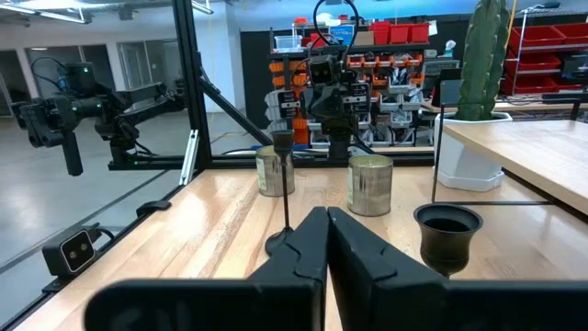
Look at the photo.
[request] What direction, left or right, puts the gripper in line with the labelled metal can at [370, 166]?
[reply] right
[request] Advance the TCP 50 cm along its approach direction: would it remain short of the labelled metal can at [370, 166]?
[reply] no
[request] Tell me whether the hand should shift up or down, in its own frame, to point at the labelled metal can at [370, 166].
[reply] down
